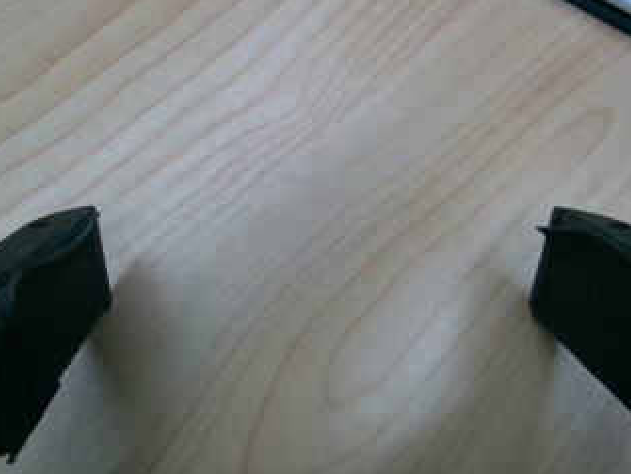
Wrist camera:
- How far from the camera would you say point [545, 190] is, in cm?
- around 11.0 cm
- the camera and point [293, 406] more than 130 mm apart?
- no
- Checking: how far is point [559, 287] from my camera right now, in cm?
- around 8.2 cm
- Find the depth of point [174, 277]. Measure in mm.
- around 96 mm
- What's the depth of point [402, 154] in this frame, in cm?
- around 11.2 cm
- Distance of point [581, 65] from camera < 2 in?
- no
